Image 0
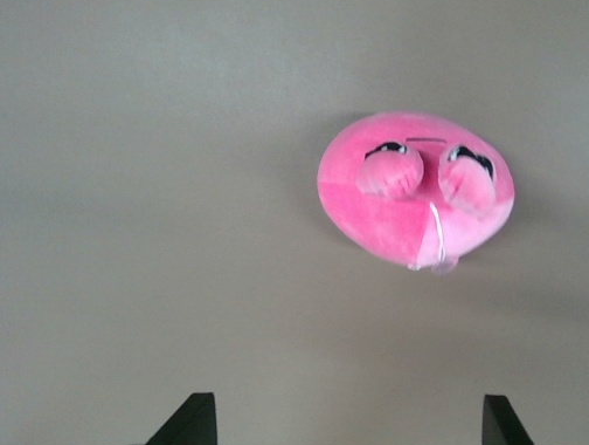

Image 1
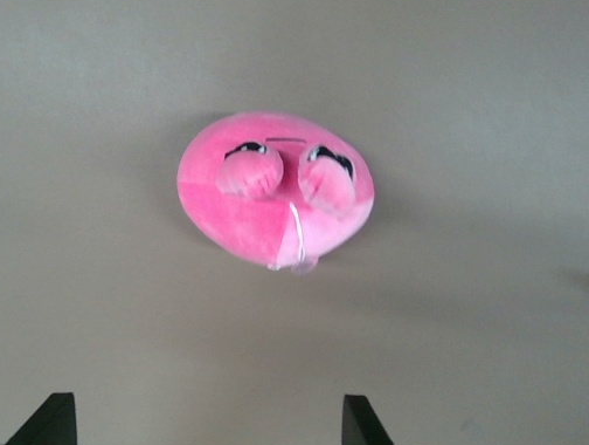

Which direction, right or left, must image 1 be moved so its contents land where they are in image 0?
Right.
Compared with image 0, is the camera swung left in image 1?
No.
